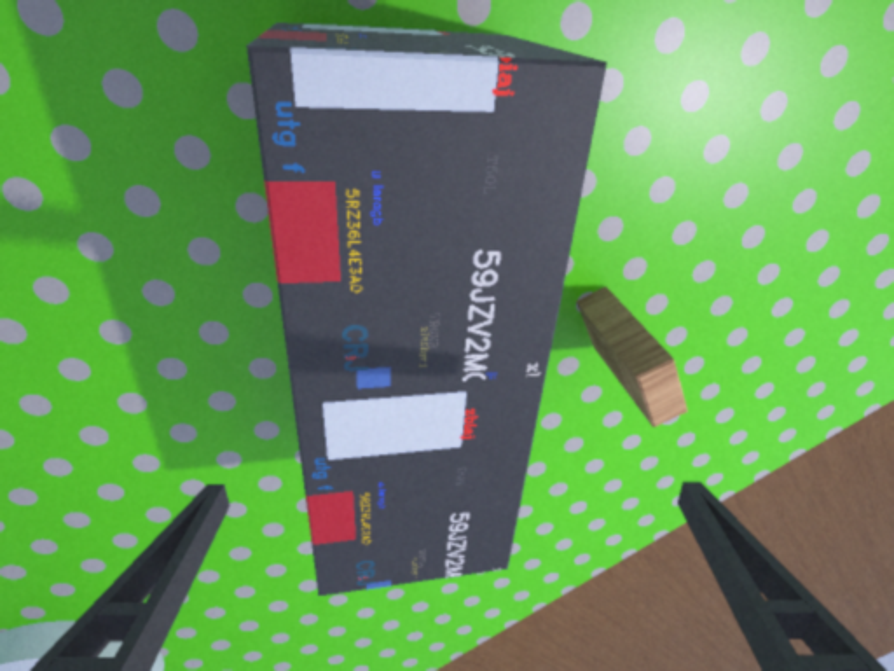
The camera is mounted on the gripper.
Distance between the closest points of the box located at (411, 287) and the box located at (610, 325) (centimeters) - 3.9 cm
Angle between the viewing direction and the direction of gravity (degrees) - 35°
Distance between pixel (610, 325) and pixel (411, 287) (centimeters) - 10.0 cm
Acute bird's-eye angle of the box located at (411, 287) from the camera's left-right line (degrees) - 87°
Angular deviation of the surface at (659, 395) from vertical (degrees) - 90°
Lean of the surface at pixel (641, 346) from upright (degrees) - 0°
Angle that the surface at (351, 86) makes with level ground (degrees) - 0°
